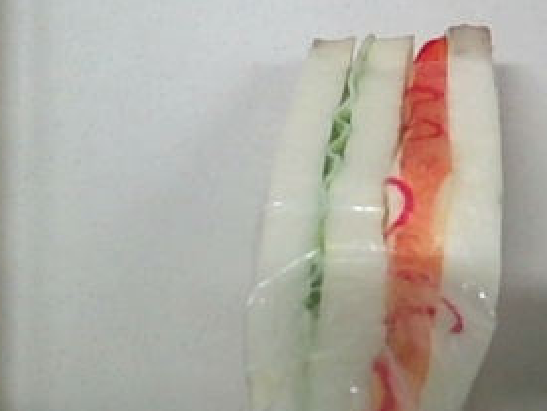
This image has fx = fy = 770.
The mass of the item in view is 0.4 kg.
### is the camera less than 7 centimetres away from the point at <265, 267>
Write 1 for yes and 0 for no.
0

### The sandwich at <374, 289> — depth (centimetres)?
About 13.1 centimetres.

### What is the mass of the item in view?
The mass of the item is 0.4 kg.

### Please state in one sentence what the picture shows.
The picture shows a sandwich in clear plastic wrap, with green and orange-red layers between pieces of white bread, on a pale surface.

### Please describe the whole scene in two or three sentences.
A sandwich covered in clear, shiny plastic lies on a plain, light grey surface, towards the right side of the view. Three white bread layers enclose a wavy green filling and an orange-red filling with thin, bright pink-red strips. The left side of the surface is empty, and the bottom of the sandwich extends beyond the frame.

### Let me know the depth of the point at <66, 269>. In centimetres, please.
About 24.9 centimetres.

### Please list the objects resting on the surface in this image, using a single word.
Sandwich

